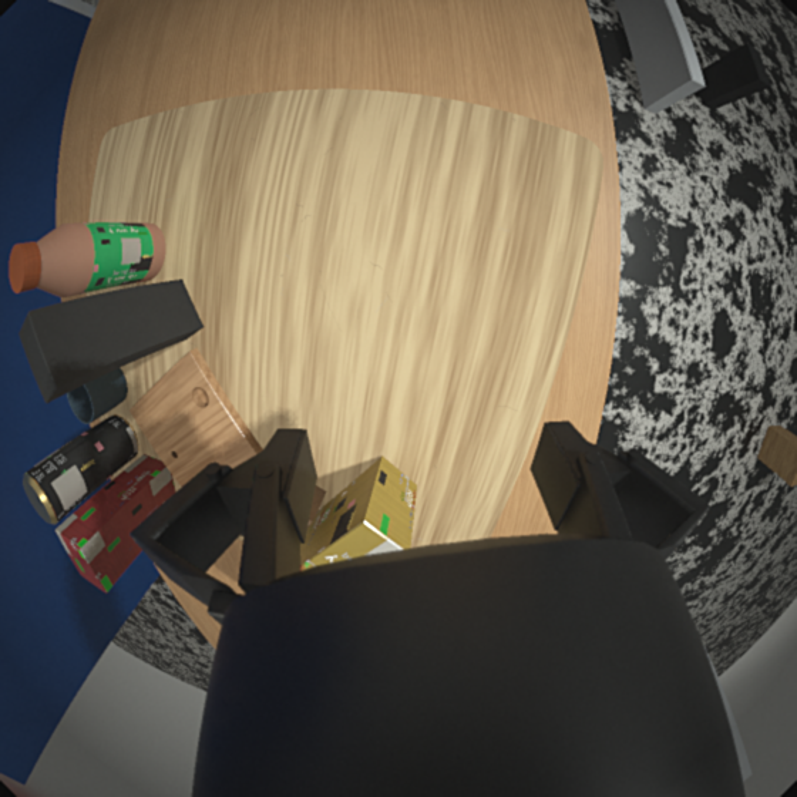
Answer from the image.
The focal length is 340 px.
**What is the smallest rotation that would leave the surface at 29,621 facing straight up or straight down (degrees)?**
Approximately 90 deg

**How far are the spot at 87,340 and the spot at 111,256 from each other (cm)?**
Approximately 7.5 cm

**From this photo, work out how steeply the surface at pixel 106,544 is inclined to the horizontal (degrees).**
Approximately 90 deg

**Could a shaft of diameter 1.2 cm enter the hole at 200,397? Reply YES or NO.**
YES

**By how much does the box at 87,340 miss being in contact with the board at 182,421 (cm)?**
Approximately 1.1 cm

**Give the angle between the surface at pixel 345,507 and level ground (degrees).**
Approximately 90 deg

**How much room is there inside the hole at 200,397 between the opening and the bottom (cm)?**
Approximately 0.9 cm

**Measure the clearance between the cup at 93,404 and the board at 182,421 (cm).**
Approximately 1.4 cm

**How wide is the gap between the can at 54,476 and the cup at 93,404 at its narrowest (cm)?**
Approximately 1.1 cm

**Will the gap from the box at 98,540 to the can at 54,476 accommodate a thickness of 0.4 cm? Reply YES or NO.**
YES

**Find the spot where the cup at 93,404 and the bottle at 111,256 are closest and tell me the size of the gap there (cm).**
Approximately 9.1 cm

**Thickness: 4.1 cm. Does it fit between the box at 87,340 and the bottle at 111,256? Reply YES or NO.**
NO

